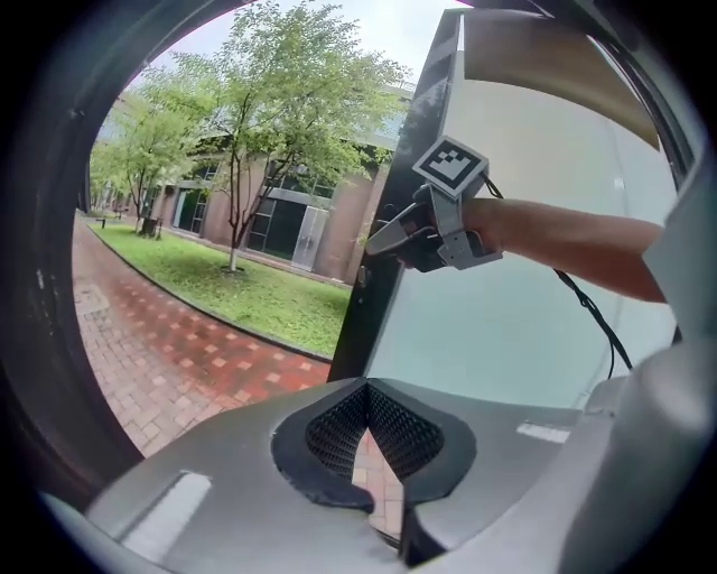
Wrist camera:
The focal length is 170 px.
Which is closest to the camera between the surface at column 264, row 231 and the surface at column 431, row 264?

the surface at column 431, row 264

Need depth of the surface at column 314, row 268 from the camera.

672 cm

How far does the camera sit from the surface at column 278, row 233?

656 cm

